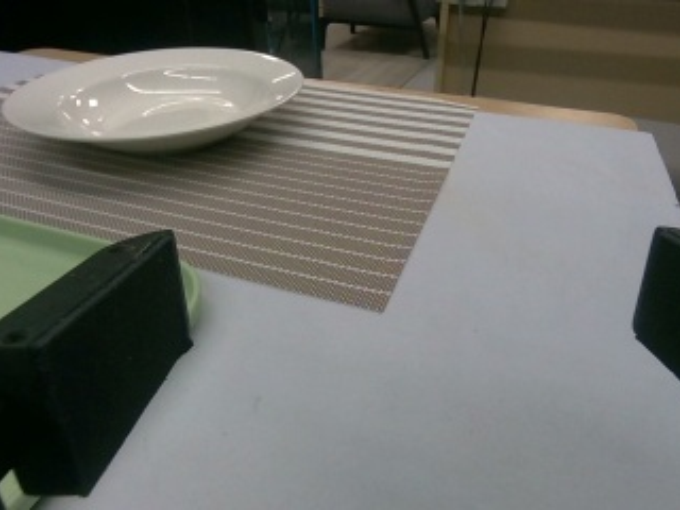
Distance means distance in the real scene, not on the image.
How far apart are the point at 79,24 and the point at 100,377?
138.7 cm

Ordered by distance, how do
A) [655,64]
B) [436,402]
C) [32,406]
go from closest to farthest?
[32,406] < [436,402] < [655,64]

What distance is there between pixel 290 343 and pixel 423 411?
64 millimetres

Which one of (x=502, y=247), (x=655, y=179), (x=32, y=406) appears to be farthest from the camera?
(x=655, y=179)

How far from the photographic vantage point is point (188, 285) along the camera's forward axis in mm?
216

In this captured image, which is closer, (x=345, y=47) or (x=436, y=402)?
(x=436, y=402)

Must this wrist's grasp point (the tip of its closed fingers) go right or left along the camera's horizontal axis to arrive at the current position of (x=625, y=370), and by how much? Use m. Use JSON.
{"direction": "right", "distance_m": 0.096}

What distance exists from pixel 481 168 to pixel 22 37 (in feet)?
3.940

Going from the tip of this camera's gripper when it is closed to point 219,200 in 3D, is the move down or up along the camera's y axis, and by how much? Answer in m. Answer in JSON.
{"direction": "up", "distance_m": 0.040}

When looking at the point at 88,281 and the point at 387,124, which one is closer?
the point at 88,281

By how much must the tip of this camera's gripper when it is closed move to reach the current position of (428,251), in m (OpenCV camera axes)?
(0.030, -0.008, 0.134)

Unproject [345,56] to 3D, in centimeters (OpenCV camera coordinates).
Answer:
(4.6, -139.6, 324.2)

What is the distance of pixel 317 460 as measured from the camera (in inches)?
6.13

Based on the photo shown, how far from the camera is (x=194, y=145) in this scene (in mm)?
332

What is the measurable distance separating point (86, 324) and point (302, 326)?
140 millimetres

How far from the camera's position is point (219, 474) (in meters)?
0.154

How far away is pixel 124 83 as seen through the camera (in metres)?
0.419

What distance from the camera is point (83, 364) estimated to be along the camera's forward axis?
0.226 feet

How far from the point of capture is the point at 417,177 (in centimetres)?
31.2

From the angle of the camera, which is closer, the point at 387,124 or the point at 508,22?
the point at 387,124

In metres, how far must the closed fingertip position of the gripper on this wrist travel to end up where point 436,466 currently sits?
0.076

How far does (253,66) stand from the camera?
41.9 cm

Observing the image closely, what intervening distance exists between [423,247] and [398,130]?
0.535 ft

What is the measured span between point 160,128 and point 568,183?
311 millimetres

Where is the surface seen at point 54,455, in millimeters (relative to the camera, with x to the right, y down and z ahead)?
(-39, 27, 66)

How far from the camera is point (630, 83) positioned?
1.312 meters

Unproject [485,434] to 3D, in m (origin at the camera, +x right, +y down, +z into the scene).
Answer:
(0.051, 0.063, 0.158)
